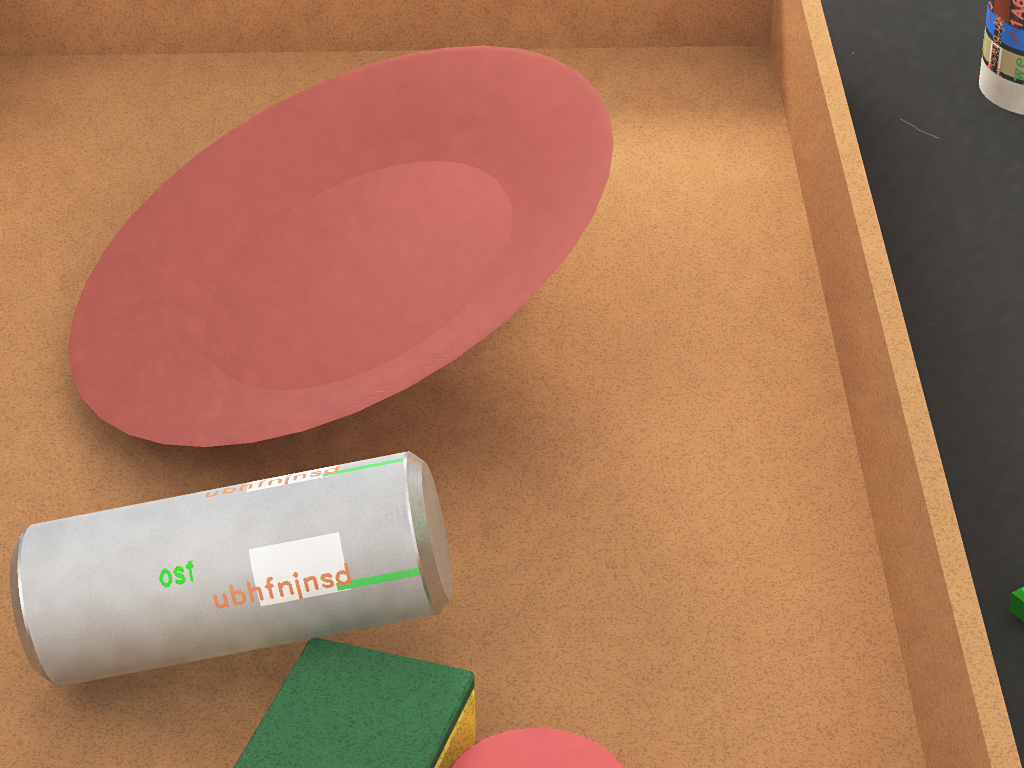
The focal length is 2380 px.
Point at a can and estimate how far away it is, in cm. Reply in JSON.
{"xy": [231, 570], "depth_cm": 74.1}
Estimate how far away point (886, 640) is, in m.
0.802
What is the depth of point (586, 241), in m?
1.010
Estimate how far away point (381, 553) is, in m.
0.737
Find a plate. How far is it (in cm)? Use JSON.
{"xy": [340, 246], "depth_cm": 94.4}
